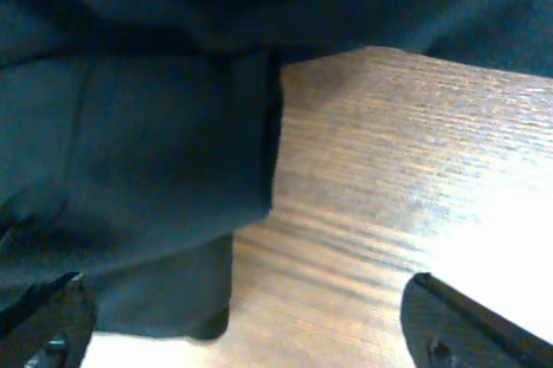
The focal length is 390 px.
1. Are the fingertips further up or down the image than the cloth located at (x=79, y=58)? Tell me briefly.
In the image, the fingertips appear further down.
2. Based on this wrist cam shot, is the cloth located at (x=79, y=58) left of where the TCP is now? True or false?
True.
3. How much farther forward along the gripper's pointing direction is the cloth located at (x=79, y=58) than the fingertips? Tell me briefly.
Approximately 3.0 inches.
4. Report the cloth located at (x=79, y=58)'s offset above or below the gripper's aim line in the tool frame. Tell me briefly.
You'd move 1.7 inches up.
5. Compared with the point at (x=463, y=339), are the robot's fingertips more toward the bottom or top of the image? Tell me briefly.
The robot's fingertips are closer to the top edge than the point at (x=463, y=339).
